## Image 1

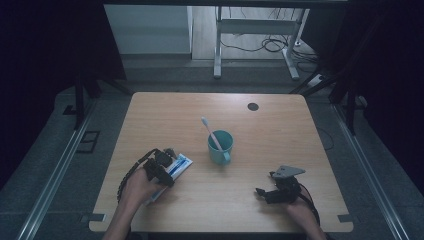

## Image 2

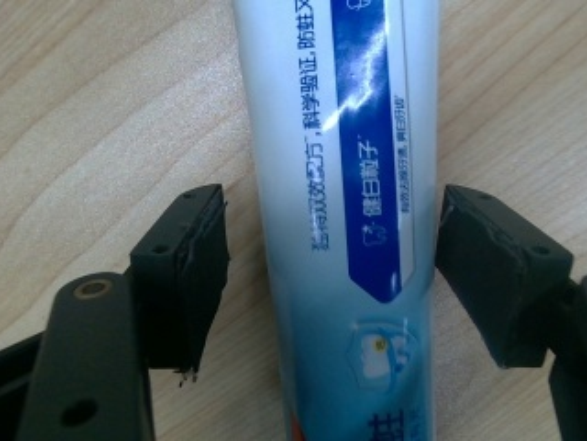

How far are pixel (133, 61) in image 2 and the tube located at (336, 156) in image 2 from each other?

6.3 centimeters

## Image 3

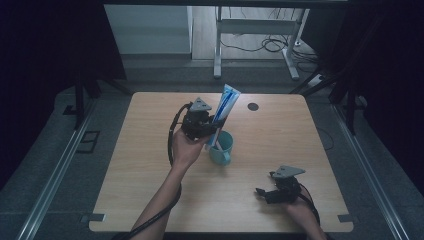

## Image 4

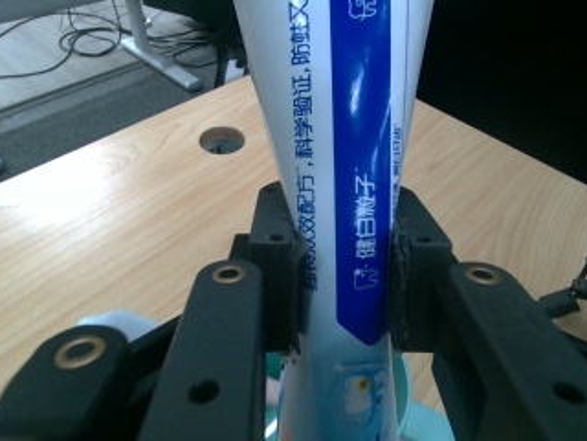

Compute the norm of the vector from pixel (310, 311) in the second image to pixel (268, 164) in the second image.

3.3 centimeters

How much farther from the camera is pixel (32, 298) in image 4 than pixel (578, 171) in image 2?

18.9 centimeters

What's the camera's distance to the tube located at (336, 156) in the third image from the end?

8.0 centimeters

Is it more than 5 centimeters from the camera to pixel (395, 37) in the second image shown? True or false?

True

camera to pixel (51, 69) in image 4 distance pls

157.5 centimeters

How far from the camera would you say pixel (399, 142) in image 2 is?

7.9 centimeters

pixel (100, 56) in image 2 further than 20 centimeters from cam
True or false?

False

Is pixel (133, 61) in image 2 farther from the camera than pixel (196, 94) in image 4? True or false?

False

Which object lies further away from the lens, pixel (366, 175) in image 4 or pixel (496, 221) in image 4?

Pixel (496, 221) in image 4

